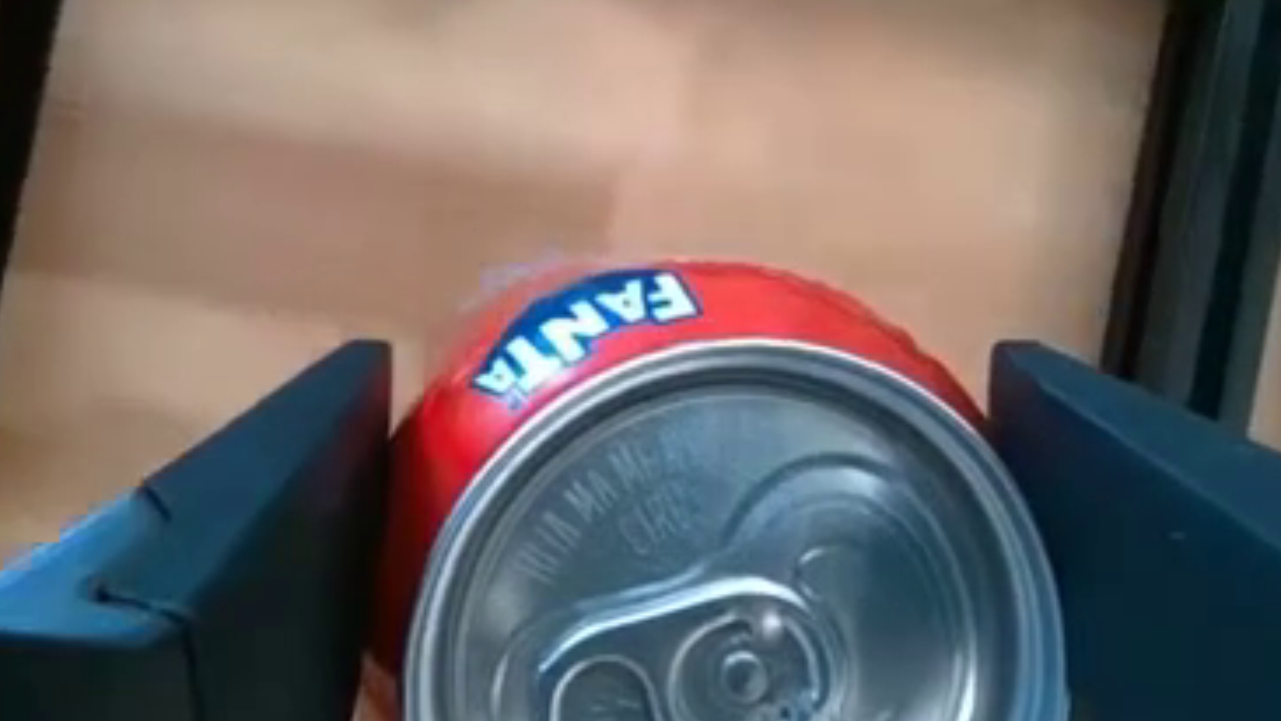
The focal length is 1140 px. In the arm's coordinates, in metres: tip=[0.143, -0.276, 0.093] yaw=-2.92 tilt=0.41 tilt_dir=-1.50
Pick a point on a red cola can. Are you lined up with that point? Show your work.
Red cola can: at (719, 596)
Where the gripper would land: (723, 390)
Offset right in the image: about -0.003 m
Offset up in the image: about -0.015 m
Image right, in the arm's axes = (cos(yaw), sin(yaw)) = (cos(-2.92), sin(-2.92)) = (-0.976, -0.220)
Image up, in the arm's axes = (-sin(yaw), cos(yaw)) = (0.220, -0.976)
Move = offset right * image right + offset up * image up = -0.003 * (-0.976, -0.220) + (-0.015) * (0.220, -0.976) = (0.000, 0.015) m
New position = tip + move = (0.143, -0.276) + (0.000, 0.015) = (0.143, -0.261) m
Distance to move = sqrt(0.000^2 + 0.015^2) = 0.015 m
Lined up (within 0.02 m)? 0.015 < 0.02, so yes
